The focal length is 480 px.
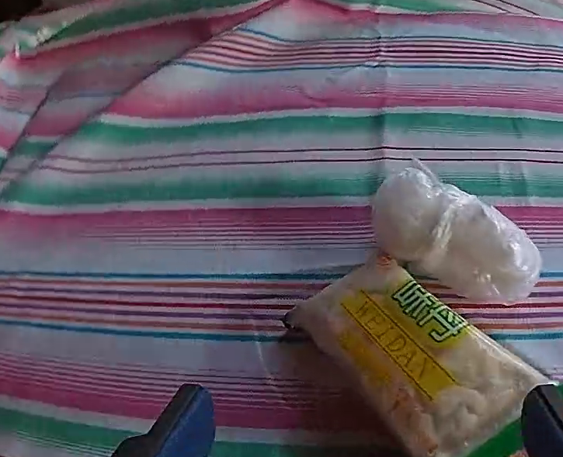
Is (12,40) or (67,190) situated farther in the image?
(12,40)

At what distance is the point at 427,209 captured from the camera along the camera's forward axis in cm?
18.7

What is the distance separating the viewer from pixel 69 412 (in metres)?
0.20

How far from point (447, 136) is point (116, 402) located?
0.722ft

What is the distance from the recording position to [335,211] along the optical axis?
0.781ft

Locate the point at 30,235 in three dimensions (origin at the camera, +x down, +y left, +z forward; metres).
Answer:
(0.002, 0.154, 0.263)

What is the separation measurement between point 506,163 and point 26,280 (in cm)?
27.6

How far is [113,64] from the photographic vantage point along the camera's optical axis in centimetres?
34.3

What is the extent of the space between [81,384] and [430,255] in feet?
0.56

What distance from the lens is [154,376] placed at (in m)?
0.20

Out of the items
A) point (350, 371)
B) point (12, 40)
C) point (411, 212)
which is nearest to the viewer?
point (350, 371)

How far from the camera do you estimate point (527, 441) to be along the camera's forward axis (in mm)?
97

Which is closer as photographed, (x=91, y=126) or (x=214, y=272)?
(x=214, y=272)

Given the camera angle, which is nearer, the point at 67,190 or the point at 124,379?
the point at 124,379

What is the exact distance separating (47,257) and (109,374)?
8.6cm

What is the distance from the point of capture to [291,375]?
19.6 centimetres

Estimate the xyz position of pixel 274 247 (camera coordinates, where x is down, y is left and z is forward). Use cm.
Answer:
(0.9, 0.3, 23.2)

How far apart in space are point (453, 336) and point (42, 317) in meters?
0.20

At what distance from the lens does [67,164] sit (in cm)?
28.1

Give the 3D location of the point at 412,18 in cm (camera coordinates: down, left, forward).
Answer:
(-15.5, -9.0, 31.4)

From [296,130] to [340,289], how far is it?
0.12m

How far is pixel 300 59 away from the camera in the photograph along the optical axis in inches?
12.05

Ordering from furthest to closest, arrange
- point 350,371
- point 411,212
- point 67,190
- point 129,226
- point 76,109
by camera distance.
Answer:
point 76,109, point 67,190, point 129,226, point 411,212, point 350,371
